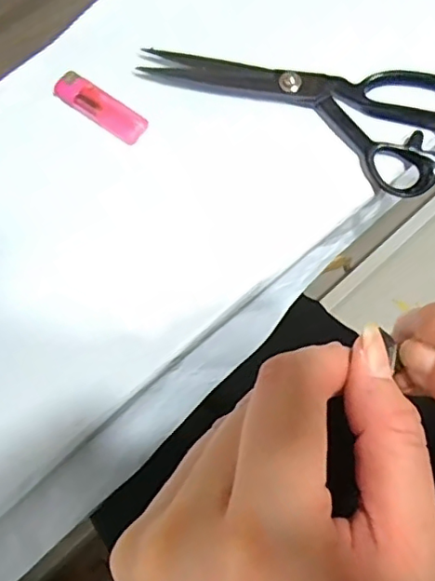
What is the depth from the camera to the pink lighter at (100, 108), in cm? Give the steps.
Opposite edges: (58, 80), (142, 135)
True size across the view ≈ 7.6 cm
Size in pixels = √((142 − 58)² + (135 − 80)²) = 100 px
Focal length ≈ 570 px
Distance = focal length × true size / size in pixels = 570 × 7.6 / 100 = 43.3 cm
